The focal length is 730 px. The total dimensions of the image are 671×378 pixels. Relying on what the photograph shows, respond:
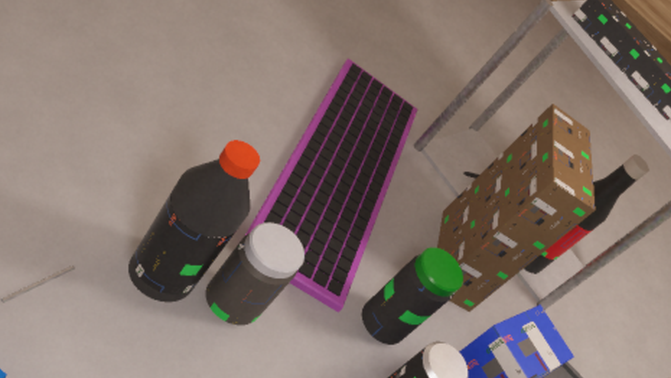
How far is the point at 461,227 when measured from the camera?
94.4 cm

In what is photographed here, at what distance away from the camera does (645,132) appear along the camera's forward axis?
1.630 m

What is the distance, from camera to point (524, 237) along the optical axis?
0.833m

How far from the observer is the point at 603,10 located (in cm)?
90.4

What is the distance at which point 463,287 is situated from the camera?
2.979 ft

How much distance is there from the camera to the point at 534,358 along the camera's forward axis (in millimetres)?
693

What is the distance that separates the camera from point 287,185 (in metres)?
0.887

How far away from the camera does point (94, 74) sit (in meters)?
0.868
